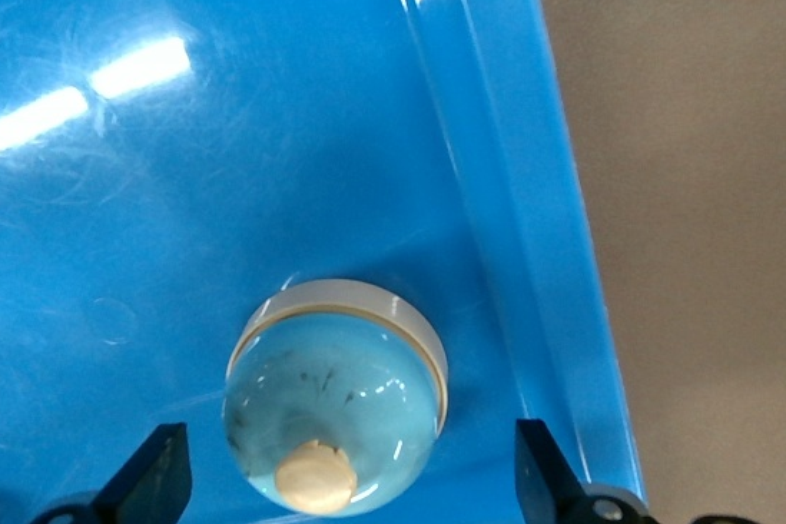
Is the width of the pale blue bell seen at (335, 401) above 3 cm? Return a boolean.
true
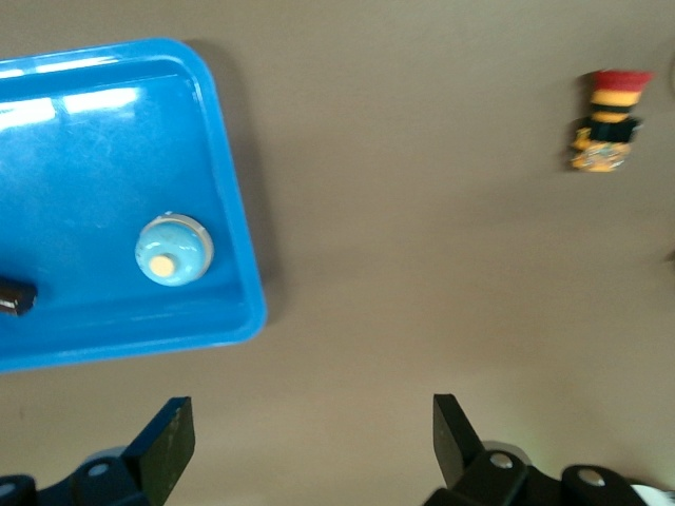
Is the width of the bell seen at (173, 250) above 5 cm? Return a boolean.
true
